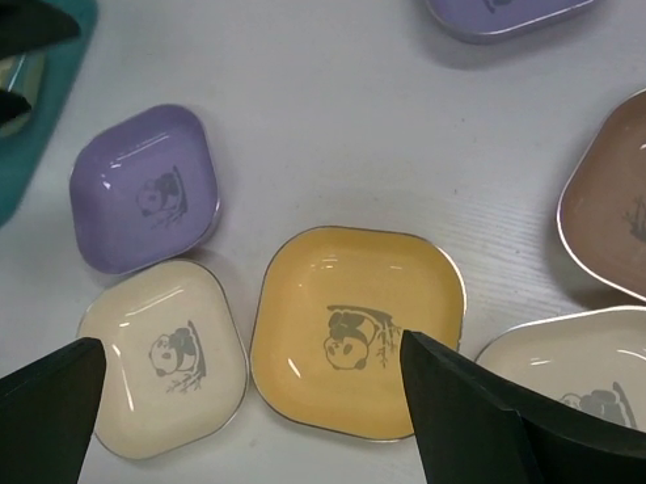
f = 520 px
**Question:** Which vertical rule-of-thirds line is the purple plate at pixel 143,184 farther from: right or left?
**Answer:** Right.

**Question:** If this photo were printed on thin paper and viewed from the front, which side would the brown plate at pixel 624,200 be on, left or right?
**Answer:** Right.

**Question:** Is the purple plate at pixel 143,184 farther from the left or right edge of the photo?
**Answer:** Right.

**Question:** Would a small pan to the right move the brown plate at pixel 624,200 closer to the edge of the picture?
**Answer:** No.

